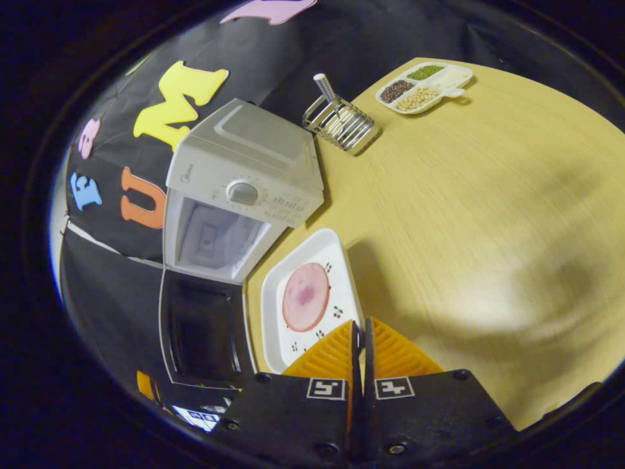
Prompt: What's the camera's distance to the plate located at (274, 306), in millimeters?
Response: I'd say 269 millimeters.

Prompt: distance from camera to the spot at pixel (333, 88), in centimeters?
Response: 47.4 centimeters or so.

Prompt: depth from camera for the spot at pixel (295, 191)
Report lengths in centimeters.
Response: Close to 29.7 centimeters.

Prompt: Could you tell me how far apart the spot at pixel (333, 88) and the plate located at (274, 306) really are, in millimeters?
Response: I'd say 645 millimeters.

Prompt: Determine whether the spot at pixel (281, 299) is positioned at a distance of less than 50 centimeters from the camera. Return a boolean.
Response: true

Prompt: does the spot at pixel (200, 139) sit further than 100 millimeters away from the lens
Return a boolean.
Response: true

